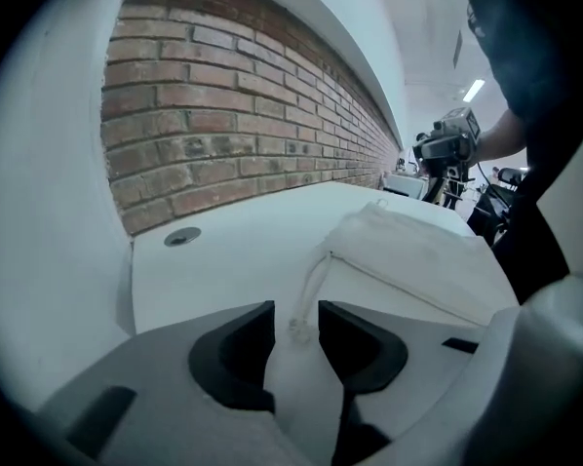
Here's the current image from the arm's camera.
Prompt: what is distance of the point at (x=255, y=147) to the camera
(in cm)
Response: 37.4 centimetres

Prompt: From this vantage point, how far off is the cloth bag at pixel (x=422, y=259), in cm?
Response: 17.2 centimetres

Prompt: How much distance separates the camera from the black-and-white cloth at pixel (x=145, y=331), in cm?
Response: not in view

Prompt: How far would I have to move to get from the point at (x=401, y=299) to the point at (x=369, y=246) in a straight line, in cm?
Response: 9.6 centimetres

